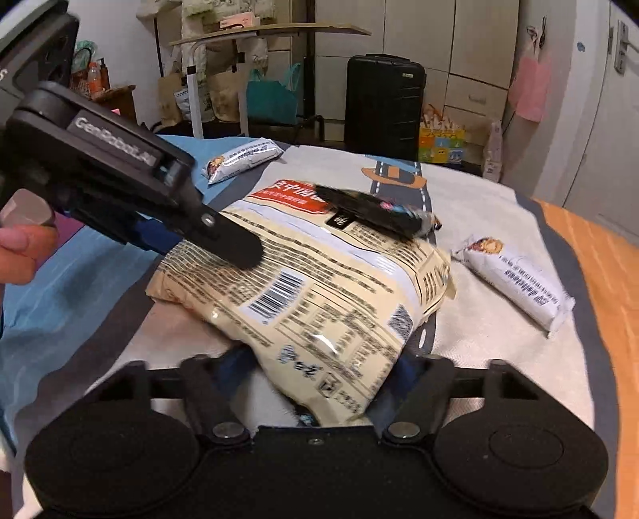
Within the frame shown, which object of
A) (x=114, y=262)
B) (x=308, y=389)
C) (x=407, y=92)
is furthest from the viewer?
(x=407, y=92)

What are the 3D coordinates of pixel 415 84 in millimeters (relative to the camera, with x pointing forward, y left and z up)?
(1070, -445, 864)

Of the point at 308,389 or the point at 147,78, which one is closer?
the point at 308,389

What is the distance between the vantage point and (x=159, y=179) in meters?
0.085

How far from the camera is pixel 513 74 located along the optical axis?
1.015 meters

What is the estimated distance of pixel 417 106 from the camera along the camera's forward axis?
1.149 metres

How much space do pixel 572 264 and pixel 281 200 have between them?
0.273 metres

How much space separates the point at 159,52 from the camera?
1262mm

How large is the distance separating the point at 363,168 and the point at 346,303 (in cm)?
26.9

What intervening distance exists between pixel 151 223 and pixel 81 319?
0.103 metres

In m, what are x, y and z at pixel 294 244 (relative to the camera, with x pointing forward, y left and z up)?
(0.161, 0.011, 0.018)

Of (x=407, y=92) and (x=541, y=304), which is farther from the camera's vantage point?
(x=407, y=92)

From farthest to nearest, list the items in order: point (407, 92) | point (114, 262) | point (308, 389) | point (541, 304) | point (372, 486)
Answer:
point (407, 92), point (114, 262), point (541, 304), point (308, 389), point (372, 486)

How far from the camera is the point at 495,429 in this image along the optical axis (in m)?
0.049

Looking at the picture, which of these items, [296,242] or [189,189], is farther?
[296,242]

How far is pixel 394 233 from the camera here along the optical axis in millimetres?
168

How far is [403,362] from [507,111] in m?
1.681

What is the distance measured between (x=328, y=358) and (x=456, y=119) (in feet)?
5.458

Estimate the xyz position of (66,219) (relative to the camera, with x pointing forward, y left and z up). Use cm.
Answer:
(24.0, 27.7, 6.4)

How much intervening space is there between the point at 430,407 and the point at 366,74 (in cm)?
141.9

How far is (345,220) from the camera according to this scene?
173 mm

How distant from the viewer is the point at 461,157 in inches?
54.88

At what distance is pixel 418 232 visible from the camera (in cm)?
15.9
